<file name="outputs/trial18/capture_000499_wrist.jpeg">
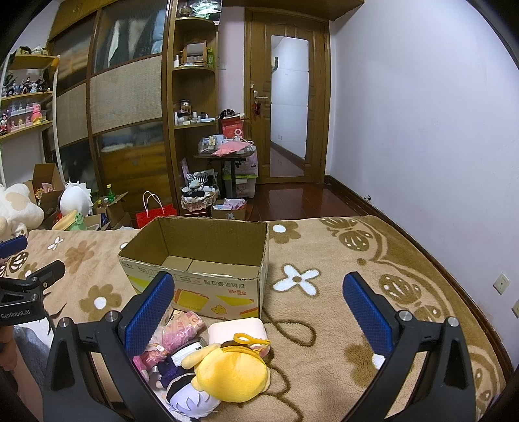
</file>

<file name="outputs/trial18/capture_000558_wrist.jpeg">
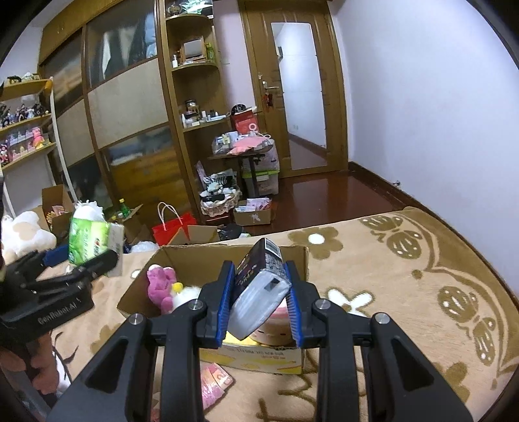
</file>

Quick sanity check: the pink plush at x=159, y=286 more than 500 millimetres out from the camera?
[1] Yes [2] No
2
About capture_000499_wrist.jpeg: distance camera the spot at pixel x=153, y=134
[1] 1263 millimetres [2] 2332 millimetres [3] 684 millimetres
1
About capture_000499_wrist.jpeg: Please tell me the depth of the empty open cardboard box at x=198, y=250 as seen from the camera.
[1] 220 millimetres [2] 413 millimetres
2
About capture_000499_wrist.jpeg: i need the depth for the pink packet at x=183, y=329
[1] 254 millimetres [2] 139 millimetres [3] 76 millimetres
1
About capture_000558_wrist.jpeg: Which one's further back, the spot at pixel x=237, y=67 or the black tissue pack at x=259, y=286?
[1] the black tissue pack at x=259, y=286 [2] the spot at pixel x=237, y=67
2
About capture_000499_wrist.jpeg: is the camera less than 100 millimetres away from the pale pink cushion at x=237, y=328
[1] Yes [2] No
2
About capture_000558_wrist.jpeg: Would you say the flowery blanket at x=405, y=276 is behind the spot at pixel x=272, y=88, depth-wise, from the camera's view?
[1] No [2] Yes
1
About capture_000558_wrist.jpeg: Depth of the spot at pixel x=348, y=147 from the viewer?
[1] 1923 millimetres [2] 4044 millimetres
1
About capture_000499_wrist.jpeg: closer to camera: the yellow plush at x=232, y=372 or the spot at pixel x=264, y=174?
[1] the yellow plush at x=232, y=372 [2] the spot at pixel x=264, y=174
1
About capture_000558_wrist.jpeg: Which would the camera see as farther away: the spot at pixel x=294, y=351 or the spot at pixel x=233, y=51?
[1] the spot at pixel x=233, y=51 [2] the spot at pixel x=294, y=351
1
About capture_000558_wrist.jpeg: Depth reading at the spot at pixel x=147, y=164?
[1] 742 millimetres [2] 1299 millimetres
2
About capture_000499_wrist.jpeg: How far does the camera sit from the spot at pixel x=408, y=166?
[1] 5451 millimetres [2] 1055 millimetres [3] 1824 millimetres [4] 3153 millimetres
2
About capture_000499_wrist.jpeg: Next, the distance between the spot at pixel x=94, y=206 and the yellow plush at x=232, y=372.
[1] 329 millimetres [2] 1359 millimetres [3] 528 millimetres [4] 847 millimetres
2
